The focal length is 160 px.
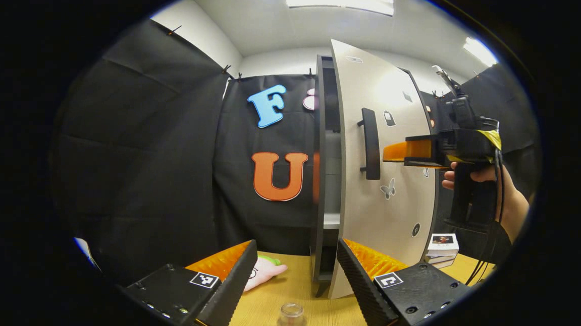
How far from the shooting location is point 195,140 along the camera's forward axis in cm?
75.1

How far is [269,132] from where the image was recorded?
925 mm

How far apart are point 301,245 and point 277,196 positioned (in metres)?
0.326

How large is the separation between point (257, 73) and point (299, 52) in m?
0.591

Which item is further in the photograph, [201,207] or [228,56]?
[228,56]

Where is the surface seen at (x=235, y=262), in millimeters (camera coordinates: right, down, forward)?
(-42, 83, 94)

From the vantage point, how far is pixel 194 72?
2.166 feet

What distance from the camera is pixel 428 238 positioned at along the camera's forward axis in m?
0.284

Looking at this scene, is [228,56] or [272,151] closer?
[272,151]

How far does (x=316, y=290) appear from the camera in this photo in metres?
0.384

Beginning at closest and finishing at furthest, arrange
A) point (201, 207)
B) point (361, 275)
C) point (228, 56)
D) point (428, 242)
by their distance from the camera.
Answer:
point (361, 275)
point (428, 242)
point (201, 207)
point (228, 56)

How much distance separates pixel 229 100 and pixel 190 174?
0.603 metres

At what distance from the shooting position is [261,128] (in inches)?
36.92

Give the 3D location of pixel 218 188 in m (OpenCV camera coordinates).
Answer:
(-0.418, 0.160, 0.856)

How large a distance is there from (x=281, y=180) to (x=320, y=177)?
1.579 feet

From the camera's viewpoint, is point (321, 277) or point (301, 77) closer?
point (321, 277)

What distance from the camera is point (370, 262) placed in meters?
0.085

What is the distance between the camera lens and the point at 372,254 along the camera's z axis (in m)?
0.097

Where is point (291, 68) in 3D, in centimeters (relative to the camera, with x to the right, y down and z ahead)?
(-1.4, -114.5, 144.4)

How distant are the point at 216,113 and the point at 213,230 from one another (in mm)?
794

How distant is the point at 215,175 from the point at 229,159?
0.431 feet

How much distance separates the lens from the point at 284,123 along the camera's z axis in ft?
3.054

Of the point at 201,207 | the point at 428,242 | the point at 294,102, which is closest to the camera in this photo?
the point at 428,242
